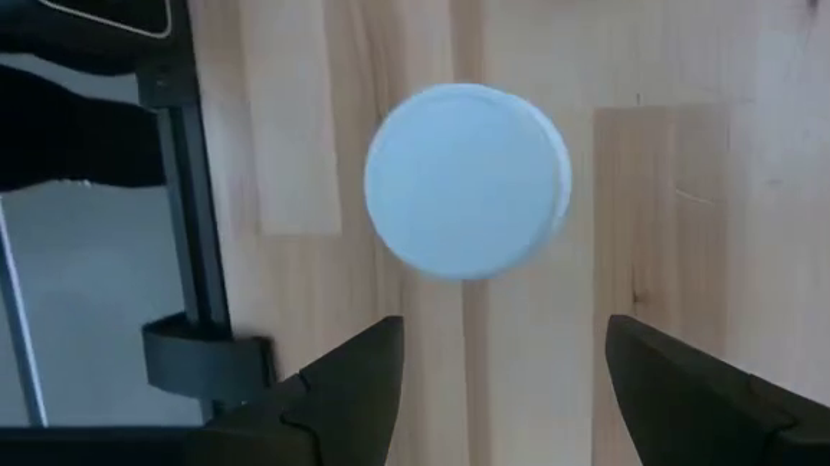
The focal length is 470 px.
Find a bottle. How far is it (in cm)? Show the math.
Position in the image: (466, 179)
Opposite edges: (468, 84), (468, 278)
Size in the image = 278 − 84 = 194 px
Real size ≈ 3.4 cm
Distance from the camera = focal length × real size ÷ size in the image = 470 × 3.4 ÷ 194 = 8.2 cm
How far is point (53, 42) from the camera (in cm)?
13.3
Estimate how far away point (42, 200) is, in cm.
20.6
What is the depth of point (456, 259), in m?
0.085
